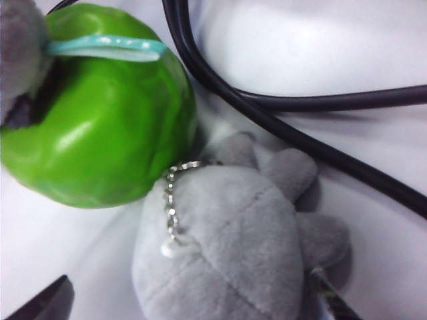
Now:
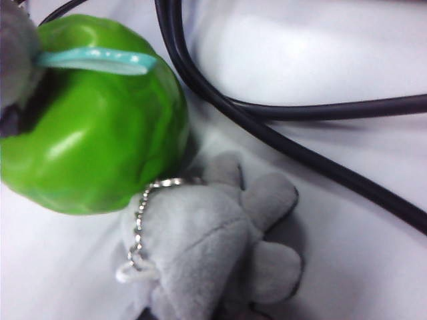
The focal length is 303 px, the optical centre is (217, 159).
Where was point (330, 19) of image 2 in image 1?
[340, 8]
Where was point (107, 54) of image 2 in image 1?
[118, 41]
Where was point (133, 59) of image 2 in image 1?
[144, 45]
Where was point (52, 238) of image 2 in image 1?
[58, 230]
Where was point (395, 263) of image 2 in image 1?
[406, 255]
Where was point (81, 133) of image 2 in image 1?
[91, 122]
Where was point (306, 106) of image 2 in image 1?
[316, 96]
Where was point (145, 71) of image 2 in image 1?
[156, 57]
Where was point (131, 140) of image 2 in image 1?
[141, 130]
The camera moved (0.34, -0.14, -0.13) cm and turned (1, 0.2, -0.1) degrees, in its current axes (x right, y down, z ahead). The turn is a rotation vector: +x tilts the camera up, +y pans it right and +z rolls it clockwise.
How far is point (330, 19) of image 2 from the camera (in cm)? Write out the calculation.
Match in image 1: (340, 8)
Lens distortion: small
With the camera's turn undone = (340, 8) rotated by (-1, -0.2, 0.1) degrees = (338, 15)
Disparity in x = 338 - 330 = 8 px, too small to triangulate
Depth ≈ 14.7 cm
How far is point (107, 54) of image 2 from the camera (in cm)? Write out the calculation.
Match in image 1: (118, 41)
Lens distortion: small
With the camera's turn undone = (118, 41) rotated by (-1, -0.2, 0.1) degrees = (118, 47)
Disparity in x = 118 - 107 = 11 px
Pixels from centre = 118 - 217 = -99 px
Depth = (focal length × move right - pixels from centre × move ahead) / disparity = (303 × 0.34 - (-99) × (-0.13)) / 11 = (103.02 - 12.87) / 11 = 90.15 / 11 = 8.2 cm
